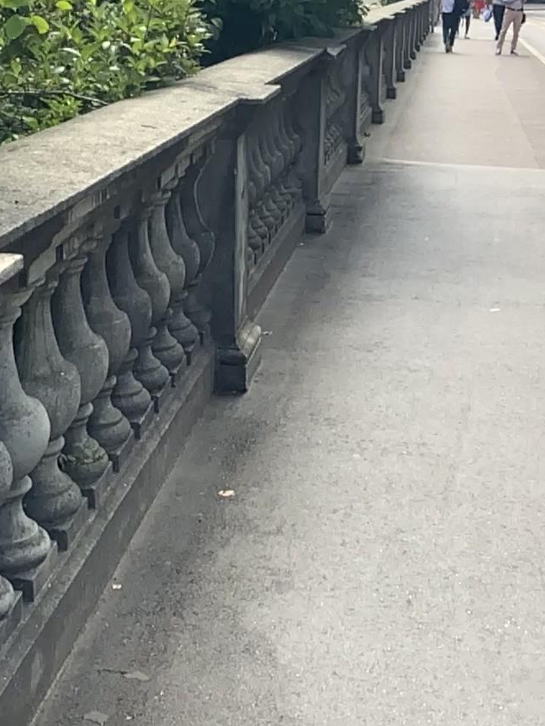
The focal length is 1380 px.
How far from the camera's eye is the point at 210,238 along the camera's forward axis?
463cm

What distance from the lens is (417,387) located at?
4.75 m

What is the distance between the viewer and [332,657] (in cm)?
299

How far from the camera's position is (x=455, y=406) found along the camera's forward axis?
459cm

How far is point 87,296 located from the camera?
3.26 meters

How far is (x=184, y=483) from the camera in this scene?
3897 mm

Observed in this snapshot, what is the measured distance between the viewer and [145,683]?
9.34 feet

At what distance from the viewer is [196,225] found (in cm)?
446

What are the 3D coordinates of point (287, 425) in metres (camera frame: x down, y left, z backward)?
(0.20, -0.05, -4.35)

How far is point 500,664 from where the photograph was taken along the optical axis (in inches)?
118
